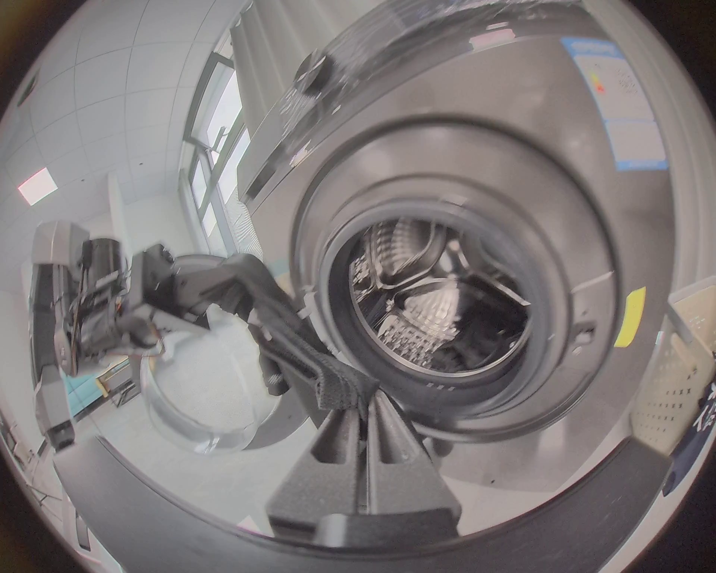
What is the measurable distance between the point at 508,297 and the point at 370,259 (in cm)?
38.9

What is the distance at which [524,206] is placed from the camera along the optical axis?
11.3 centimetres

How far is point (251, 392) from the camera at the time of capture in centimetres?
31.2

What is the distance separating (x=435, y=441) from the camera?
0.952 ft

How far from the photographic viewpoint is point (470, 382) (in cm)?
27.3

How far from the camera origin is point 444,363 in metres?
0.345

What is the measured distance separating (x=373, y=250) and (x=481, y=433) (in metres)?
0.510

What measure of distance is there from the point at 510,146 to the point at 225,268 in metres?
0.251

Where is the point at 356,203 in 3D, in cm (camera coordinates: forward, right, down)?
(21.1, -0.2, -9.4)

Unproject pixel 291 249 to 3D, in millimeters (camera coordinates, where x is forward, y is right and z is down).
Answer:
(310, -112, -61)

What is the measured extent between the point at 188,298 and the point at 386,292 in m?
0.521

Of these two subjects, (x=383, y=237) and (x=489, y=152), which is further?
(x=383, y=237)

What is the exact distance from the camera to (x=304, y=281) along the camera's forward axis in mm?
337

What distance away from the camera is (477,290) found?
427mm

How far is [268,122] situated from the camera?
222 millimetres

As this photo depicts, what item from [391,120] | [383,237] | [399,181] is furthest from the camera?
[383,237]

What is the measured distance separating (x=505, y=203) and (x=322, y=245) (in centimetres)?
22.5

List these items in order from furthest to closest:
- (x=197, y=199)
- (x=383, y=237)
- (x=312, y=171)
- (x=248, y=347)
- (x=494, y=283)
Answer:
(x=197, y=199)
(x=383, y=237)
(x=494, y=283)
(x=248, y=347)
(x=312, y=171)

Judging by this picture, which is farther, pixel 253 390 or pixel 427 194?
pixel 253 390

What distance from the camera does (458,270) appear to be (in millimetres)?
437

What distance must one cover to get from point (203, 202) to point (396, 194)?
3366mm

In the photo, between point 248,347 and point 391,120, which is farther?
point 248,347

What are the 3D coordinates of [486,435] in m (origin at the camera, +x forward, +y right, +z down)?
(0.217, 0.199, 0.232)
